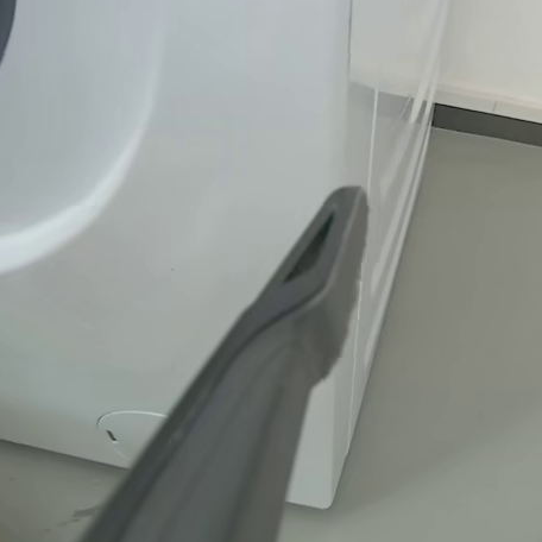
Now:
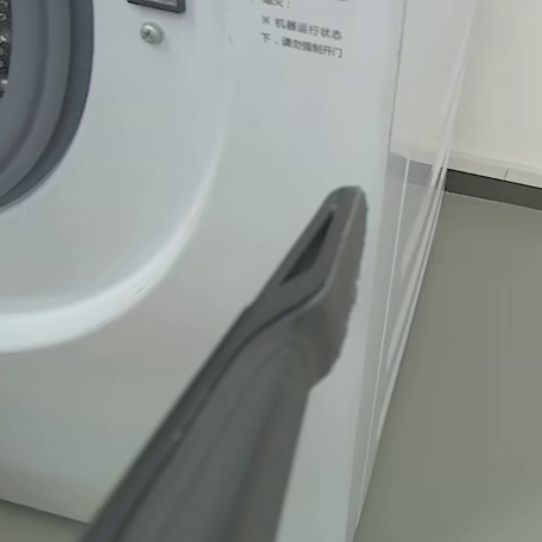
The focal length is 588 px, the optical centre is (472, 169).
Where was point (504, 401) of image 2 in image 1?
[494, 332]
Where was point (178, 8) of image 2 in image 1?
out of view
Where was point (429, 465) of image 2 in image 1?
[419, 395]
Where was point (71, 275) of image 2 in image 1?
[21, 198]
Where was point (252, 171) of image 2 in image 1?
[198, 68]
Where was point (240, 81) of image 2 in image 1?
out of view
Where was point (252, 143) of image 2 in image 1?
[195, 33]
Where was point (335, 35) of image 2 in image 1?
out of view
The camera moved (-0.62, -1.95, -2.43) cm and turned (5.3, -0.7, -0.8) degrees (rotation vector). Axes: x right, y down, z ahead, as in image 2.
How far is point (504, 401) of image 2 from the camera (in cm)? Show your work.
In image 1: (494, 332)
Lens distortion: small
Without the rotation = (494, 332) rotated by (-5.3, 0.7, 0.8) degrees = (499, 393)
Shift in y = 393 - 401 = -8 px, too small to triangulate
Estimated depth ≈ 65.5 cm
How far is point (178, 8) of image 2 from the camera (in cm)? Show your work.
In image 1: out of view, so can't triangulate
Estimated depth ≈ 22.7 cm
